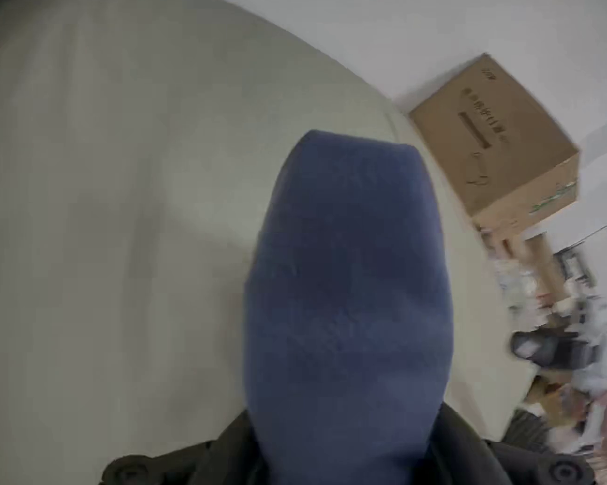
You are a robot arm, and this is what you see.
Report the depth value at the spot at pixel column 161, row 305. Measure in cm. 17.8 cm
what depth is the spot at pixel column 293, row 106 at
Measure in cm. 44.6 cm
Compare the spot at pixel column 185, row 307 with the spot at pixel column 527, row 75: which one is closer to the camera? The spot at pixel column 185, row 307
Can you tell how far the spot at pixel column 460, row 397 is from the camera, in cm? 31.7 cm
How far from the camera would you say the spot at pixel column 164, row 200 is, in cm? 21.9 cm
